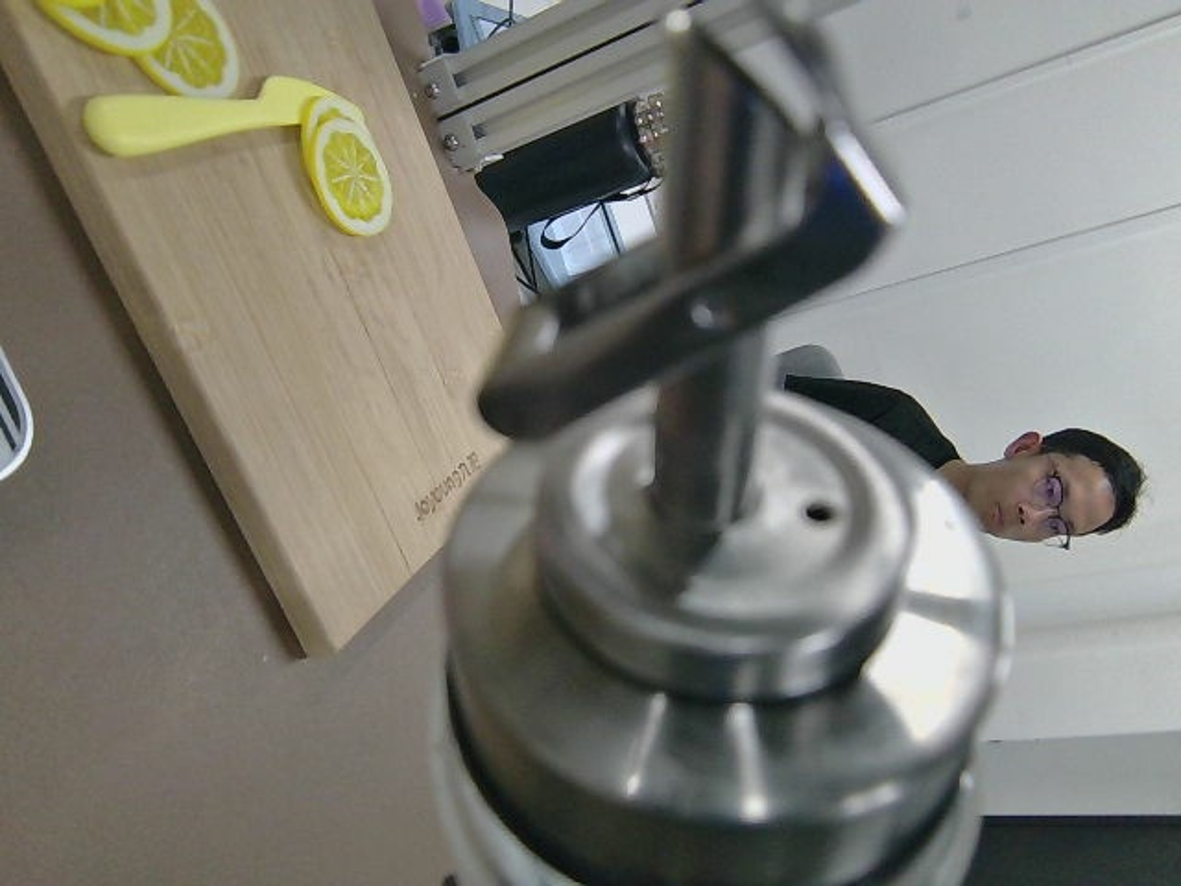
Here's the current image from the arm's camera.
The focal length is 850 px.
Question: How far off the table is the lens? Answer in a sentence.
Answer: The lens's height over the table is 29.0 centimeters.

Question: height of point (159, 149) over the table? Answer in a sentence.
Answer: Measured up from the table, point (159, 149) is at 1.9 centimeters.

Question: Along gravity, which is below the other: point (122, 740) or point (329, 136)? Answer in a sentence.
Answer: The one that's lower is point (122, 740).

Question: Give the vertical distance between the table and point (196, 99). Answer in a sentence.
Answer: Point (196, 99) is 2.0 centimeters above the table.

